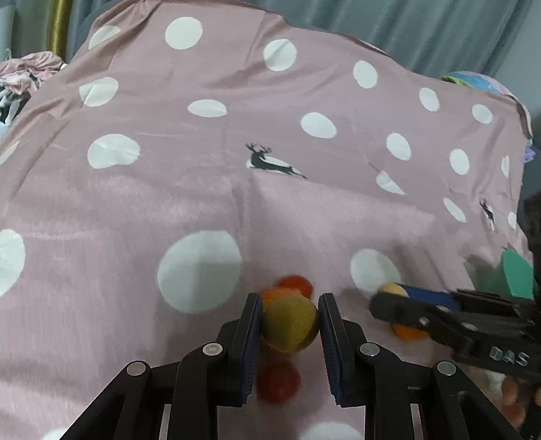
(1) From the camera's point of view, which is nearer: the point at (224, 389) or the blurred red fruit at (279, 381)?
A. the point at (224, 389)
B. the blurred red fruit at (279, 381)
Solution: A. the point at (224, 389)
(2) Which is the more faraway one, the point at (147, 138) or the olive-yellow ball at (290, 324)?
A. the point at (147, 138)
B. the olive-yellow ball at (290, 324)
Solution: A. the point at (147, 138)
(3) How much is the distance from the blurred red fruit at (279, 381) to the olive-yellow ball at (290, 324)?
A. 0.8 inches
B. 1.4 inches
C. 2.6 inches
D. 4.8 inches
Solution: C. 2.6 inches
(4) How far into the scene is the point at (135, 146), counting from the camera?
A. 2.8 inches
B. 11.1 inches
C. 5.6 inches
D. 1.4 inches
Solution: B. 11.1 inches
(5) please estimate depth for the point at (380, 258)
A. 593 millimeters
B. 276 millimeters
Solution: B. 276 millimeters
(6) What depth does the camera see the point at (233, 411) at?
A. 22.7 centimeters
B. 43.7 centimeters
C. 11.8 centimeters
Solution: C. 11.8 centimeters
